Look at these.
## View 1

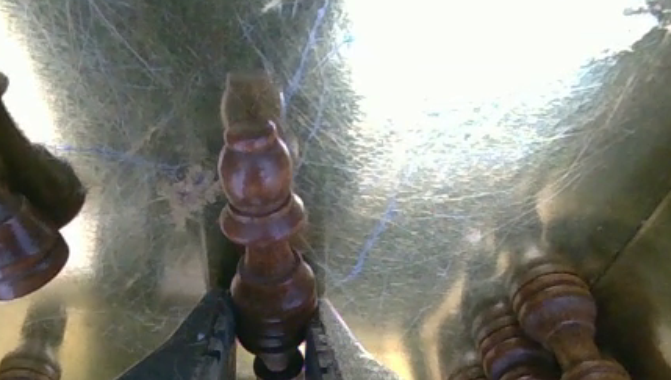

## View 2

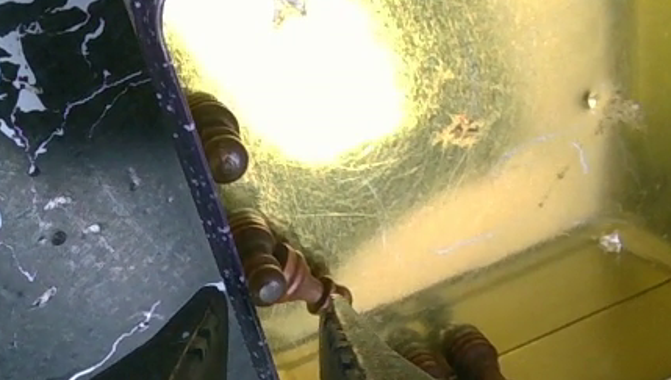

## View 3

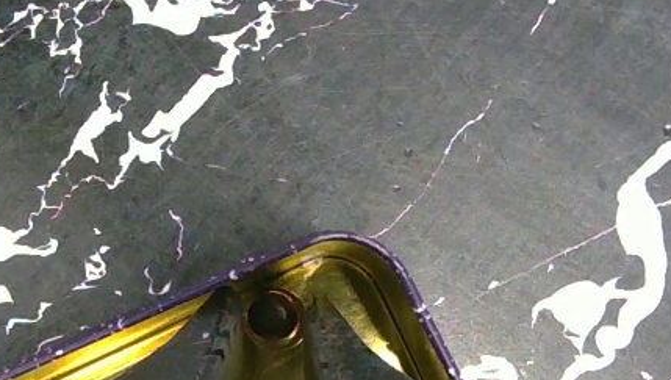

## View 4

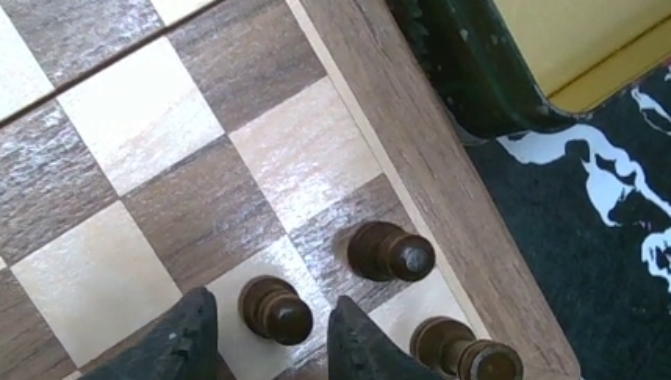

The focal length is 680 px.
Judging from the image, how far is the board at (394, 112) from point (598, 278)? about 4 inches
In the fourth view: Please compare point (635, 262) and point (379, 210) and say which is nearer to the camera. point (379, 210)
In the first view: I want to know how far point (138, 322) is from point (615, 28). about 4 inches
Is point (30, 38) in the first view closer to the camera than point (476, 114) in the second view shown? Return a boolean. true
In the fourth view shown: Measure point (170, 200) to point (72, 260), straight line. about 1 inch
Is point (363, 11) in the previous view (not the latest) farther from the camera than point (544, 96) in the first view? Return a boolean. true
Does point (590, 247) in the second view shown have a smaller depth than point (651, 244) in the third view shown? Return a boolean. false
